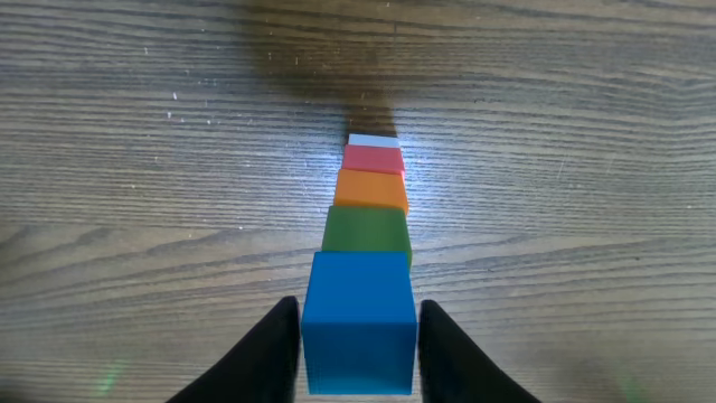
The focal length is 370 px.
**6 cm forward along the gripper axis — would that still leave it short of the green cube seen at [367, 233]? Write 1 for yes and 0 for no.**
0

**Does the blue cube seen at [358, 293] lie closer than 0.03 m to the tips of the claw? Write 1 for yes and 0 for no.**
1

